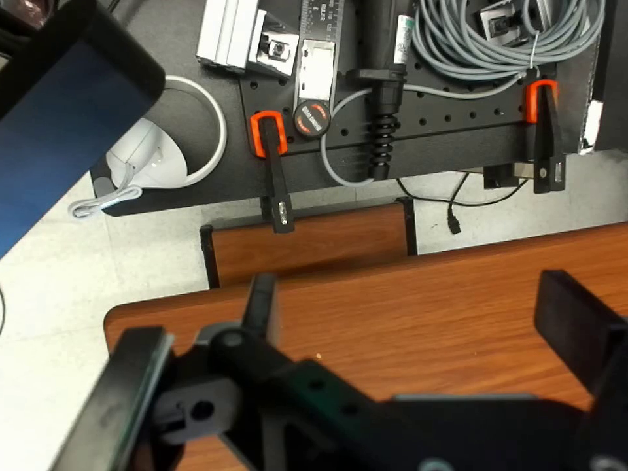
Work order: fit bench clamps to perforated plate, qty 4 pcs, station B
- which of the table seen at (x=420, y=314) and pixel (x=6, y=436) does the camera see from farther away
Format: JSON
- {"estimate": "pixel (x=6, y=436)"}
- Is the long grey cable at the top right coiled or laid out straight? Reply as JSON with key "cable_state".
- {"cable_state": "coiled"}
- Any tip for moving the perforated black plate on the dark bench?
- Release the orange-and-black clamps along its edge first, and keep the cables on it from snagging.
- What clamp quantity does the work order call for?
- 4 pcs
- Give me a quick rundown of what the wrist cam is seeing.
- It's looking down at a wood-grain surface with a dark, cluttered workbench beyond it and a pale floor showing between and to the left. The bench holds cables, metal parts and a perforated plate with orange-and-black clamps. Black gripper hardware fills the bottom of the frame, partly blurred.
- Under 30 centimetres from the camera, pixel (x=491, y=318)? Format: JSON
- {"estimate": false}
